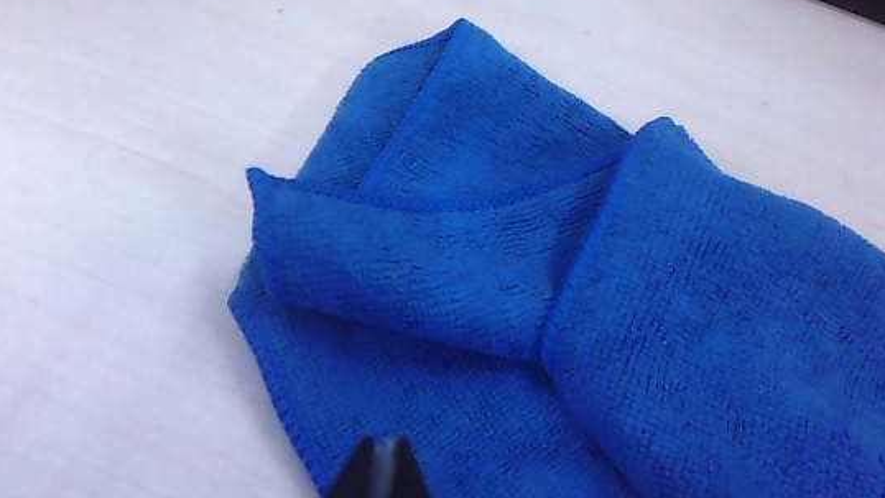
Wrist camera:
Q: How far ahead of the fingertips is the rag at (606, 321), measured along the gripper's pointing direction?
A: Approx. 72 millimetres
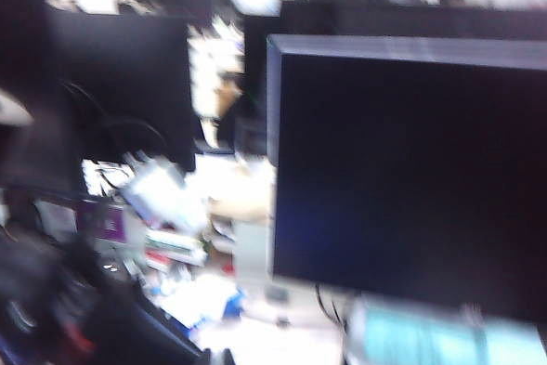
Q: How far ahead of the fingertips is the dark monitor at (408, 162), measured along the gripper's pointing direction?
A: Approx. 370 millimetres
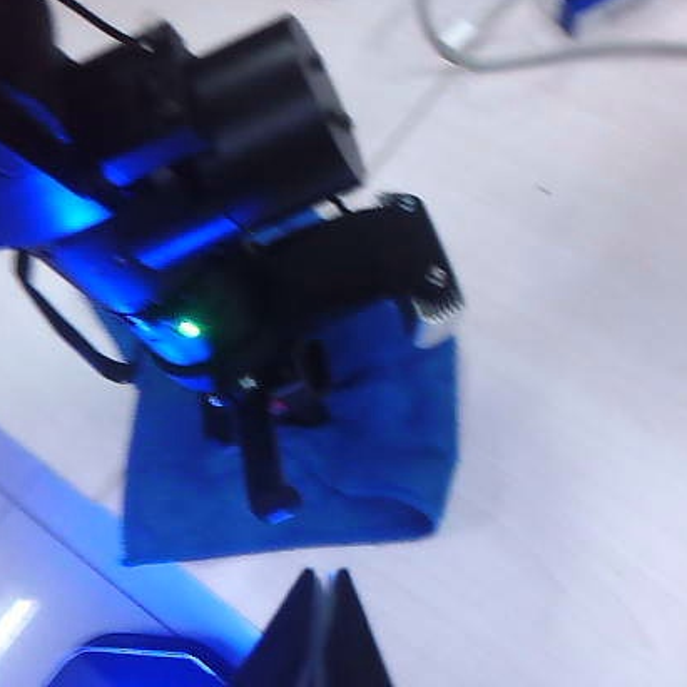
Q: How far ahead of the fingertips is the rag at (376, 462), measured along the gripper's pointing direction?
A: Approx. 214 millimetres
